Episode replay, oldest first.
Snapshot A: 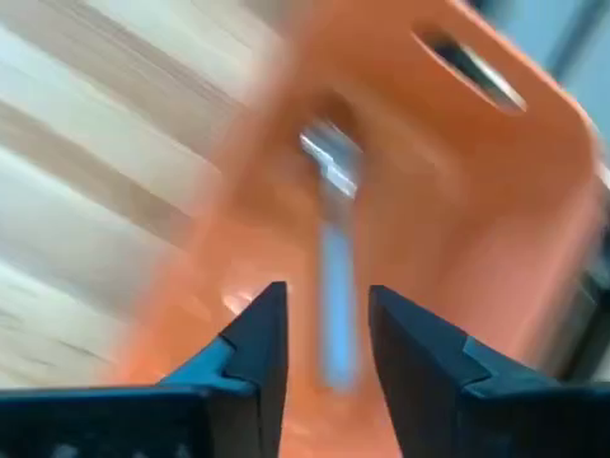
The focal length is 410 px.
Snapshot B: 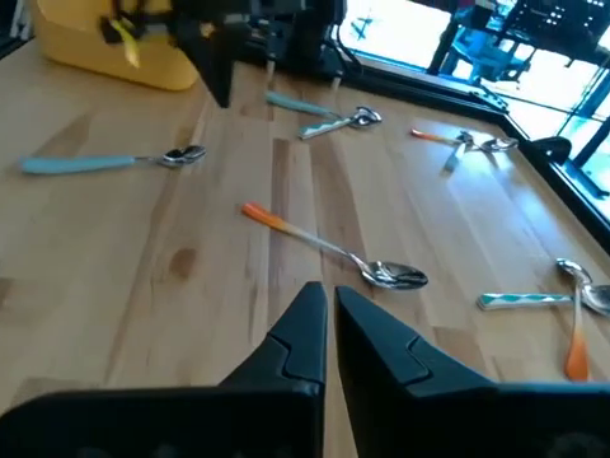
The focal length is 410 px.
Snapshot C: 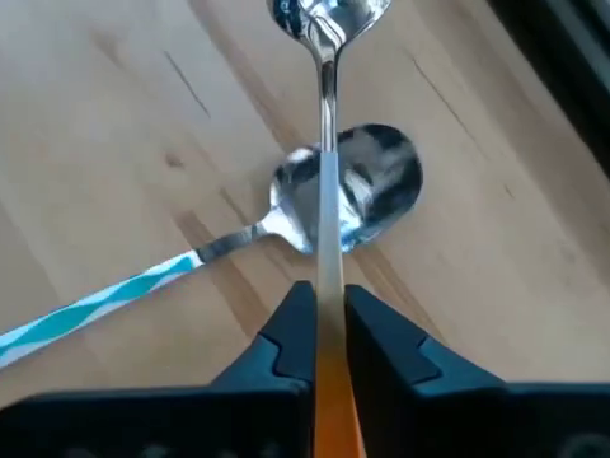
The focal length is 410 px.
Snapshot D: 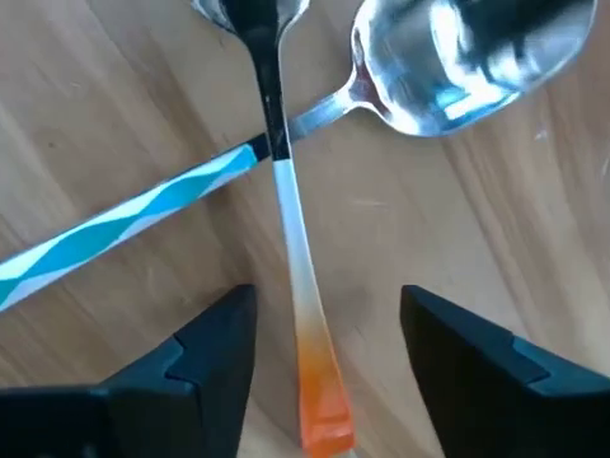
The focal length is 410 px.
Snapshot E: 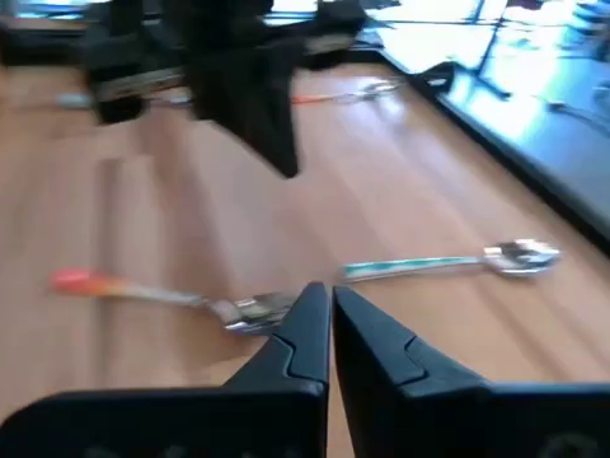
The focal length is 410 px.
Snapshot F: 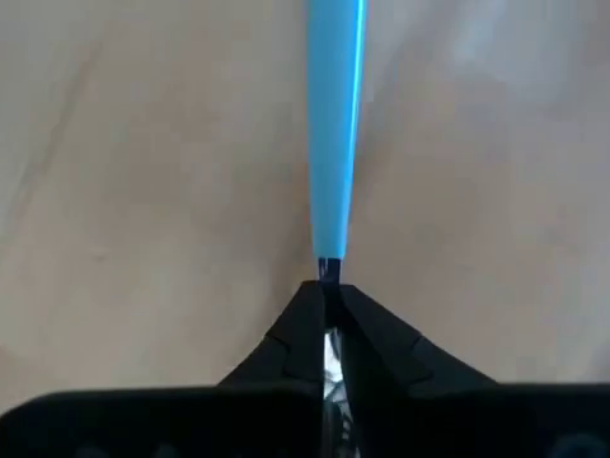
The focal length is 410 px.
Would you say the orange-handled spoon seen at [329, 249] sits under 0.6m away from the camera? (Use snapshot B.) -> yes
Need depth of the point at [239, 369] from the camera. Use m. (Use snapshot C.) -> 0.061m
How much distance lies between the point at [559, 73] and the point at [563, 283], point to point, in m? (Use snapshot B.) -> 3.701m
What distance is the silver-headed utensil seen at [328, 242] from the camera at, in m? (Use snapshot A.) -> 0.220m
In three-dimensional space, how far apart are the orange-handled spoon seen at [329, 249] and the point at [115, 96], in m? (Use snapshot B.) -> 0.309m
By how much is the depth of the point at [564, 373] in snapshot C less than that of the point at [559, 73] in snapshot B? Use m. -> 3.217m
